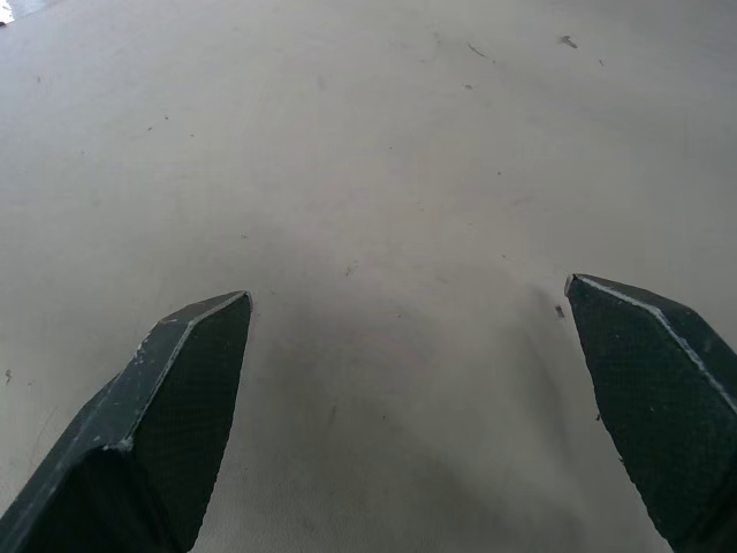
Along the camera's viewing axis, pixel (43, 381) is 10.1 cm out.
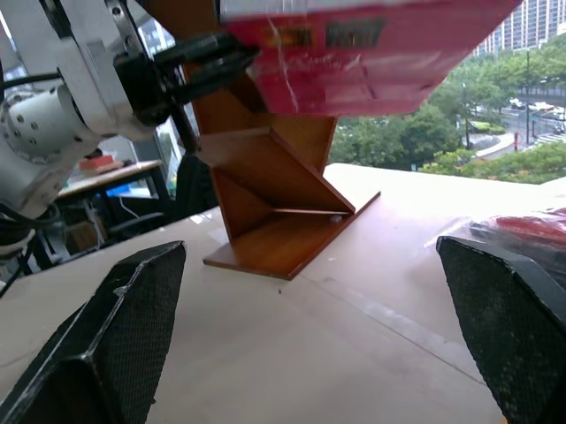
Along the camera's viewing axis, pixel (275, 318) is 36.7 cm out.
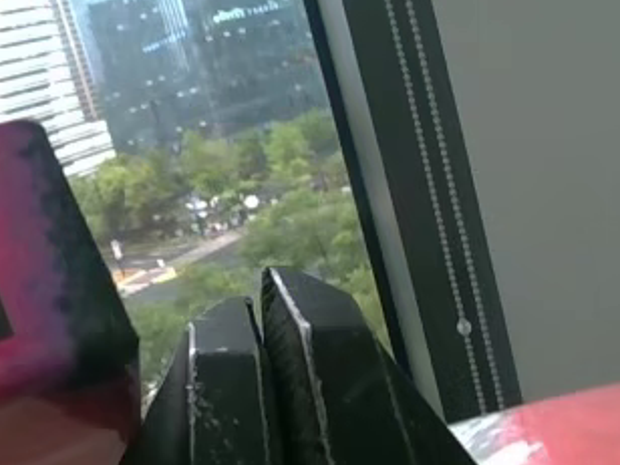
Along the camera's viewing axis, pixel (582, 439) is 32.2 cm out.
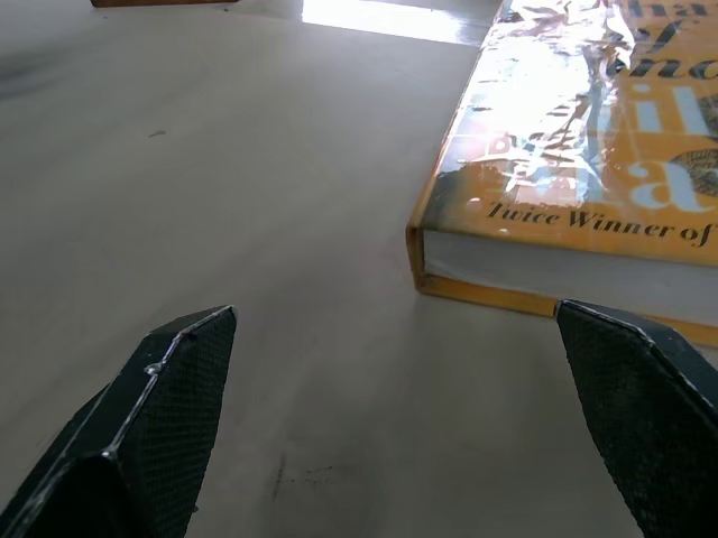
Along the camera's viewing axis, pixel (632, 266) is 11.6 cm out.
